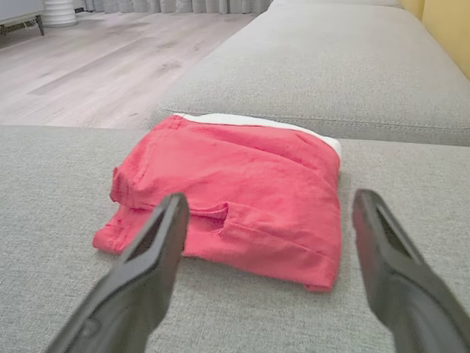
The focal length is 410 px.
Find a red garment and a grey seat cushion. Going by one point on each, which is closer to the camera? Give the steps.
Red garment: pixel (254, 173), depth ≈ 26.9 cm
Grey seat cushion: pixel (340, 70), depth ≈ 69.5 cm
Compare the depths: 26.9 < 69.5
Closer to the camera: red garment
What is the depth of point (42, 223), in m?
0.29
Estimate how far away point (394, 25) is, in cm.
111.5
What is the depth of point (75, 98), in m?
1.71
